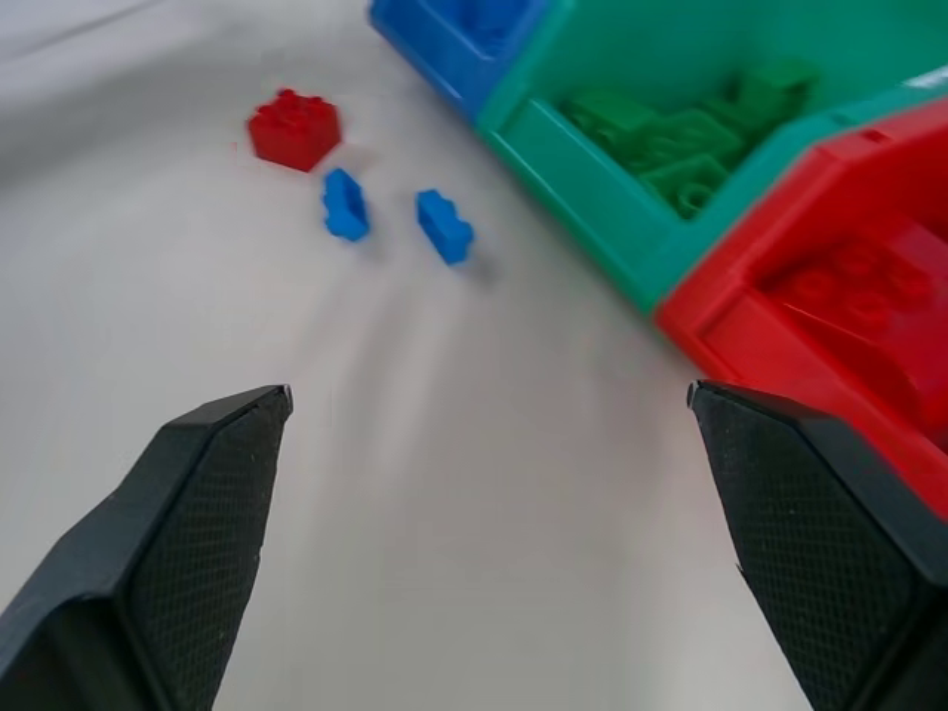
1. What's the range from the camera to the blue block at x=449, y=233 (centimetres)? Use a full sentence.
Measured from the camera, the blue block at x=449, y=233 is 22.7 centimetres away.
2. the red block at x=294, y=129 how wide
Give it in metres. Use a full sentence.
In reality, the red block at x=294, y=129 is 0.038 metres wide.
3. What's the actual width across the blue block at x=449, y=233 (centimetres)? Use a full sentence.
The true width of the blue block at x=449, y=233 is 1.5 centimetres.
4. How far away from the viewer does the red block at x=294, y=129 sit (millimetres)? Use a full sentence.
From the viewpoint of this photo, the red block at x=294, y=129 is 260 millimetres away.
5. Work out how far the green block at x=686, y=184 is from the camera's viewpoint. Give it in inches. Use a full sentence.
In camera coordinates, the green block at x=686, y=184 has a depth of 8.3 inches.
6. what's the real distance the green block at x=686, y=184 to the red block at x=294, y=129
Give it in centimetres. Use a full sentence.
The actual distance between the green block at x=686, y=184 and the red block at x=294, y=129 is close to 16.9 centimetres.
